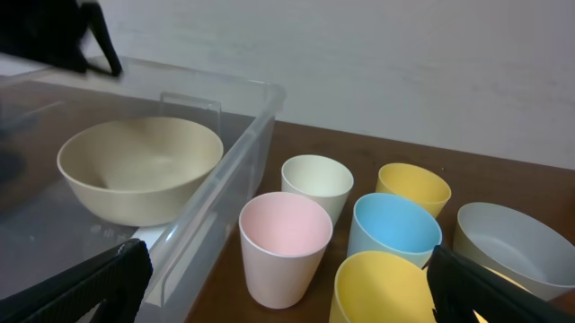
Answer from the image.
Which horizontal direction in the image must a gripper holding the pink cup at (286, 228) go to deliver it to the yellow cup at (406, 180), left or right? right
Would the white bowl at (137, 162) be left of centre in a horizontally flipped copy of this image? no
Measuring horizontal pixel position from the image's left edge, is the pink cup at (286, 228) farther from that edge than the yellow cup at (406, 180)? no
